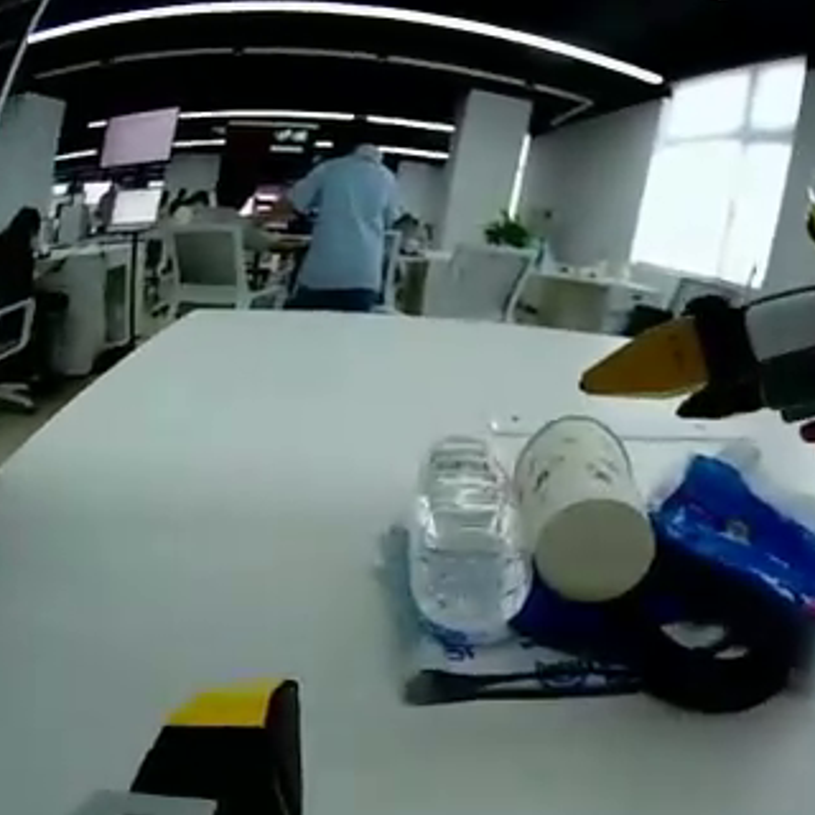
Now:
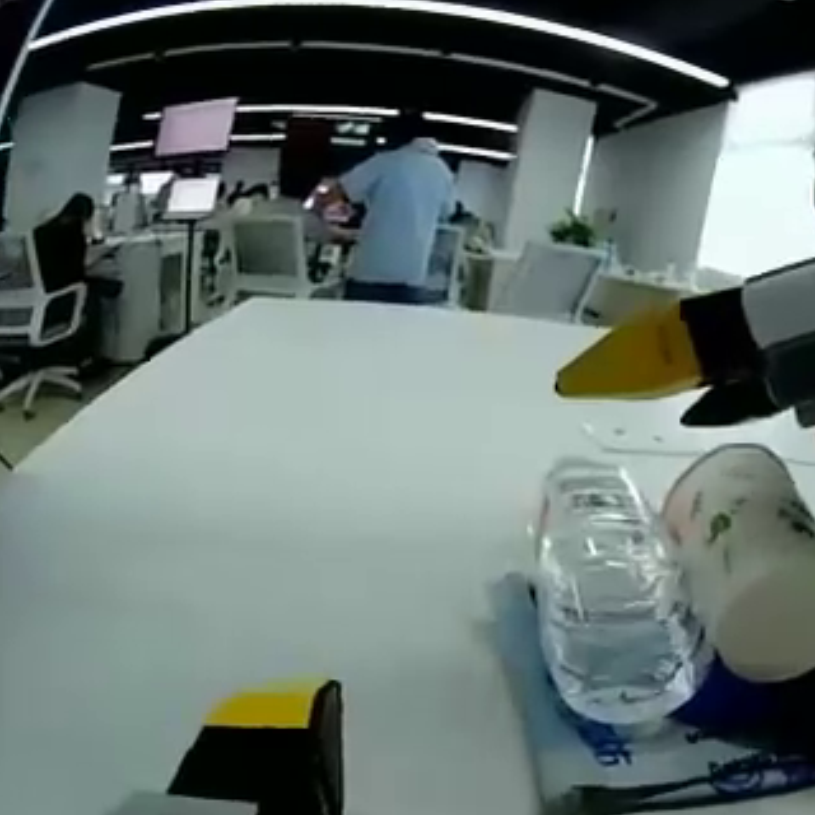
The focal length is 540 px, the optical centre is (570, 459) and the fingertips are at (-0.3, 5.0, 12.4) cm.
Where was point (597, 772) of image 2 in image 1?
[444, 663]
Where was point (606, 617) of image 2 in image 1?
[460, 553]
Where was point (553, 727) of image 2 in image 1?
[417, 634]
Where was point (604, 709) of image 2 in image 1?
[456, 620]
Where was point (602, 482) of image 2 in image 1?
[466, 452]
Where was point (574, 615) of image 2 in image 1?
[435, 552]
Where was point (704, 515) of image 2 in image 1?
[535, 472]
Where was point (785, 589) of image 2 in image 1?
[587, 525]
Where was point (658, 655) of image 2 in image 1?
[498, 580]
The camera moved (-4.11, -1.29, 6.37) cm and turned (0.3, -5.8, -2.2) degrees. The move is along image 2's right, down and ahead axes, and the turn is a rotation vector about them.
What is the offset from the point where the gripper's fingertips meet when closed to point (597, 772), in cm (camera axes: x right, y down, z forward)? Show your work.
In image 1: (444, 663)
Lens distortion: too large to triangulate
Estimated depth ~ 14.8 cm
Right of the camera ~ 0.8 cm
Down from the camera ~ 9.8 cm
Offset = (right, down, depth) - fingertips = (0.8, 9.8, 14.8) - (-0.3, 5.0, 12.4) = (1.1, 4.8, 2.4) cm
Would the fingertips close on that exact spot? no
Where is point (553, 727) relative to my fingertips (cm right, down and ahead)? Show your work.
In image 1: (417, 634)
Lens distortion: too large to triangulate
Estimated depth ~ 16.4 cm
Right of the camera ~ -0.5 cm
Down from the camera ~ 8.9 cm
Offset = (right, down, depth) - fingertips = (-0.5, 8.9, 16.4) - (-0.3, 5.0, 12.4) = (-0.2, 3.9, 4.0) cm
Would the fingertips close on that exact spot? no
